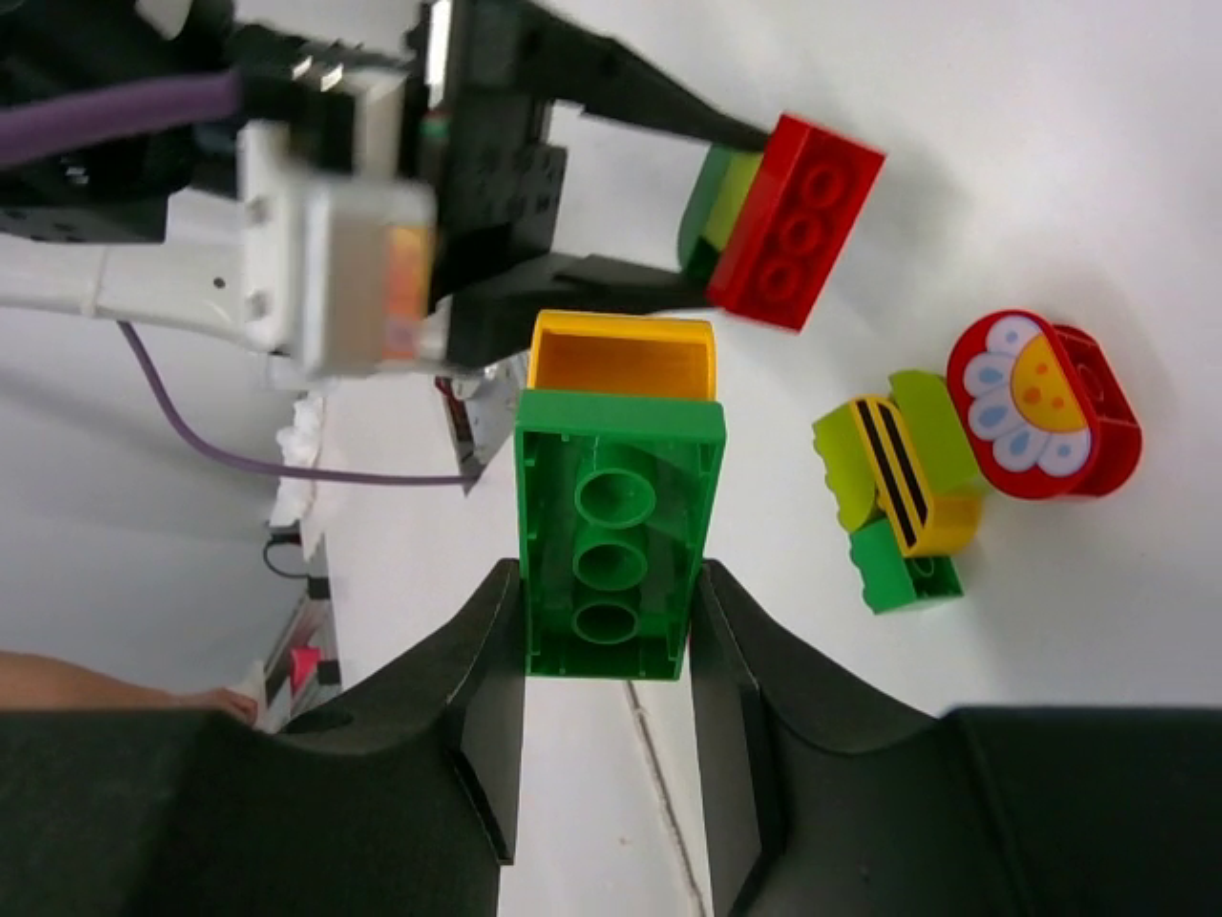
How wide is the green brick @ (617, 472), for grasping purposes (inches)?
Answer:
1.2 in
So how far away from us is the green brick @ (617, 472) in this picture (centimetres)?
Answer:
12.4 cm
